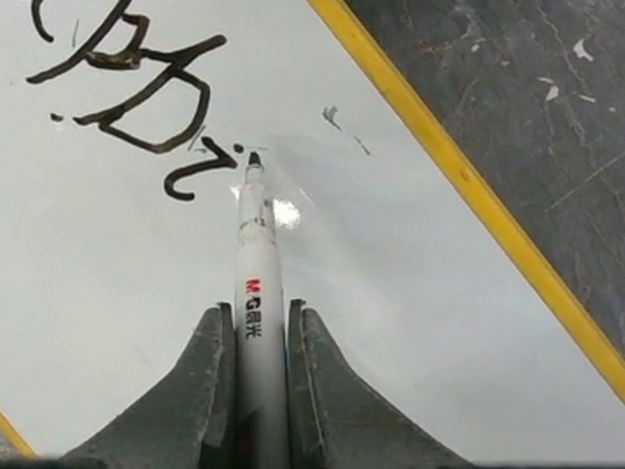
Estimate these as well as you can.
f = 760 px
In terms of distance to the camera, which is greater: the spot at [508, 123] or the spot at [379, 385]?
The spot at [508, 123]
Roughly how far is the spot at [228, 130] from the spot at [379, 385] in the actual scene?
8.3 centimeters
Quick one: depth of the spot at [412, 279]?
19.8 centimeters
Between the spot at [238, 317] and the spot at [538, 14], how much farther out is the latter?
21.5 centimeters
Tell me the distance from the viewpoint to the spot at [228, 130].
20.0 centimeters
